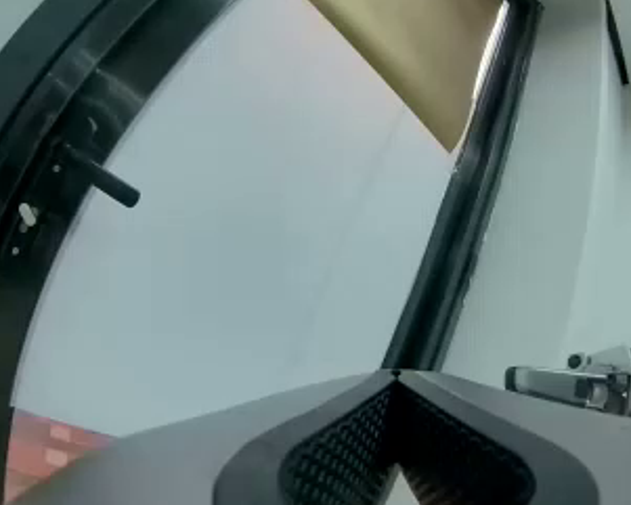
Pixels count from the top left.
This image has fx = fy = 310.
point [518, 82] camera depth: 83 centimeters.
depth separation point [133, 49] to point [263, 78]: 12 centimeters.
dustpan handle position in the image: Can't see any dustpan handle.
